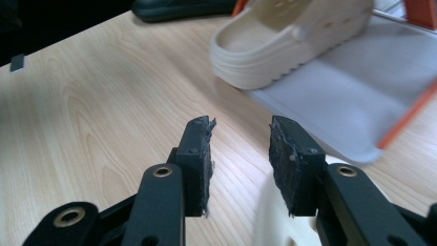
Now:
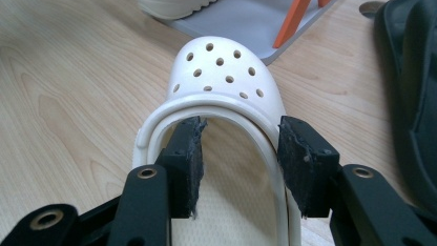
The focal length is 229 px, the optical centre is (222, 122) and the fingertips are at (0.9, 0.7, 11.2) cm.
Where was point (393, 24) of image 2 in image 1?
out of view
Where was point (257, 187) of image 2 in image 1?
out of view
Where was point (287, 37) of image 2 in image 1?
[395, 134]
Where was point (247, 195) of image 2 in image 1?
out of view
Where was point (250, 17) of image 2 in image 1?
[340, 97]
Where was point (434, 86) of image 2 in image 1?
out of view
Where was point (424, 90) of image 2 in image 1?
out of view
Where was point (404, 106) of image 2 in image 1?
out of view
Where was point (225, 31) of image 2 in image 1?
[308, 110]
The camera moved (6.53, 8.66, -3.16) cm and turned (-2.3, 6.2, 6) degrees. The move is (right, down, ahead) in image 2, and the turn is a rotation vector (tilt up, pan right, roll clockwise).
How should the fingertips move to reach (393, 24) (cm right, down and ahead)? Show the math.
Same point in image 1: out of view, so can't triangulate
Depth by eye ~ 25.8 cm
Right of the camera ~ 19.5 cm
Down from the camera ~ -11.2 cm
From the fingertips = (right, down, depth) - fingertips = (19.5, -11.2, 25.8) - (0.9, 0.7, 11.2) = (18.6, -11.9, 14.6) cm
Between the fingers? no
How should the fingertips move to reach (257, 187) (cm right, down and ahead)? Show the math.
Same point in image 1: out of view, so can't triangulate
Depth by eye ~ 16.7 cm
Right of the camera = (x - centre x) * depth / focal length = (257 - 222) * 16.7 / 229 = 2.6 cm
Down from the camera = (y - centre y) * depth / focal length = (187 - 122) * 16.7 / 229 = 4.7 cm
From the fingertips = (right, down, depth) - fingertips = (2.6, 4.7, 16.7) - (0.9, 0.7, 11.2) = (1.7, 4.0, 5.5) cm
Between the fingers? no
